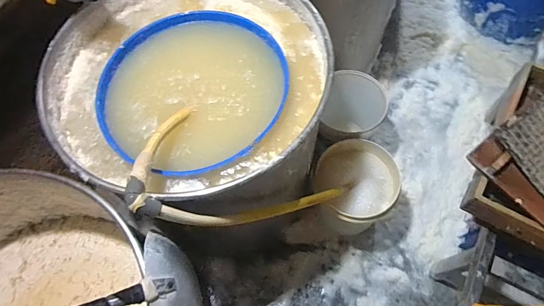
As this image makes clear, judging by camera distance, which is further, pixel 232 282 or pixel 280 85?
pixel 232 282

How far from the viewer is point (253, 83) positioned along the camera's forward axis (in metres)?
1.055

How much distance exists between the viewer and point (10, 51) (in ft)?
3.445

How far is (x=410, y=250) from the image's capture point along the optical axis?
1516 mm

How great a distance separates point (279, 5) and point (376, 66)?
0.852m

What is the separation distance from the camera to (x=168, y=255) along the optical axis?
81.2cm

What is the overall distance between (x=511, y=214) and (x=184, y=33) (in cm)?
109.1

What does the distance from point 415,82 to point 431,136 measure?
0.338m

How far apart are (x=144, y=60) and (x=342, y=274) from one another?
3.665 feet

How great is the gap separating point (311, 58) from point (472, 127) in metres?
1.086

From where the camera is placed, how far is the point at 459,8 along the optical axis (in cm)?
203.7

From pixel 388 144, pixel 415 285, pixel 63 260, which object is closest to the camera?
pixel 63 260

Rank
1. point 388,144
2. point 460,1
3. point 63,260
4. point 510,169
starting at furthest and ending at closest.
point 460,1 → point 388,144 → point 63,260 → point 510,169

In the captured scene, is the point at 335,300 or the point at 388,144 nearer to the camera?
the point at 335,300

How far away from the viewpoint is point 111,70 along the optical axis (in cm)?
107.9

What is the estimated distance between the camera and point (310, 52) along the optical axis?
1086mm

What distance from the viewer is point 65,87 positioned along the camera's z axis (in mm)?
1071

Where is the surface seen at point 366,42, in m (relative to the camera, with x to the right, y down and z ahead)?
(0.405, -0.476, 1.555)

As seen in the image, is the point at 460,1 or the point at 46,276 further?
the point at 460,1

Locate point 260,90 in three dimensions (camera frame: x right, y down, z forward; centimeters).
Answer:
(-3.2, -17.8, 103.9)

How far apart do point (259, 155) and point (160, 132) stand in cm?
26.6

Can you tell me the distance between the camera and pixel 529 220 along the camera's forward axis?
976 millimetres

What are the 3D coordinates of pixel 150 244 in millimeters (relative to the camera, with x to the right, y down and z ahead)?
(-269, 202, 798)
